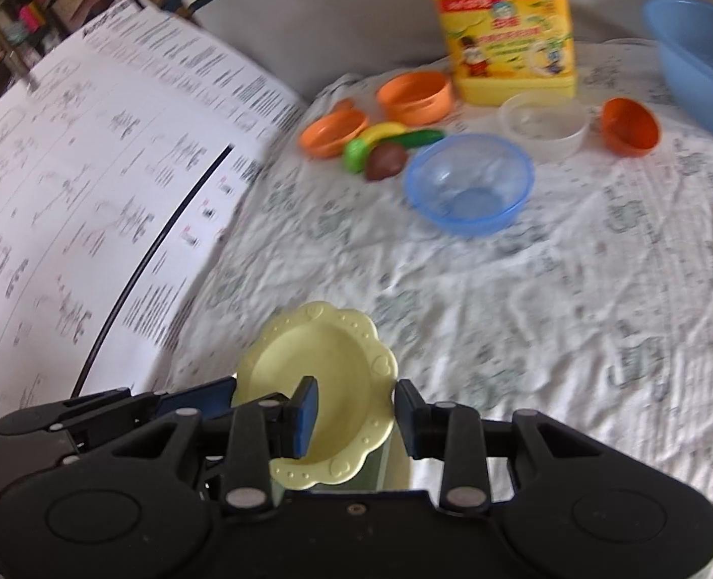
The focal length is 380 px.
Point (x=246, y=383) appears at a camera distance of 18.0 centimetres.
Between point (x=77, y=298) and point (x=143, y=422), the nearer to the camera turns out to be point (x=143, y=422).
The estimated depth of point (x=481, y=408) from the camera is 22.2 centimetres.
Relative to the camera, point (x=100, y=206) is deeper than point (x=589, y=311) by 17.8 centimetres.
